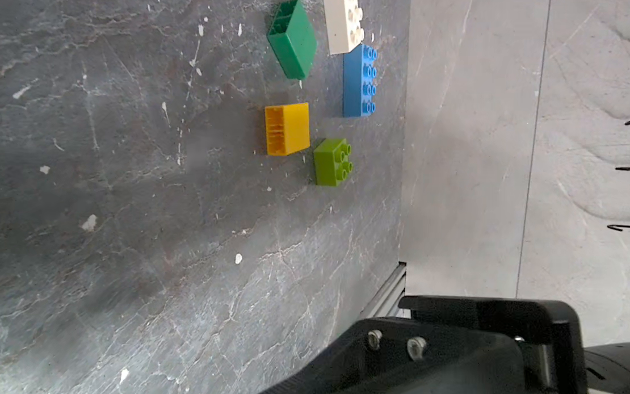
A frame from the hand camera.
[request] the depth at the lime brick at pixel column 331, row 162?
a. 0.633 metres
b. 0.337 metres
[reply] b.
[request] How far off is the surface at column 264, row 215 from whoever took this picture?
a. 0.273 metres
b. 0.137 metres
[reply] a.
[request] From where this photo was taken, how far away is the tipped yellow brick at pixel column 286, row 129?
a. 0.264 metres
b. 0.025 metres
c. 0.120 metres
d. 0.055 metres
[reply] a.
[request] Is the camera closer to the dark green brick at pixel column 293, row 36 than to the surface at column 296, row 392?
a. No
b. Yes
[reply] a.
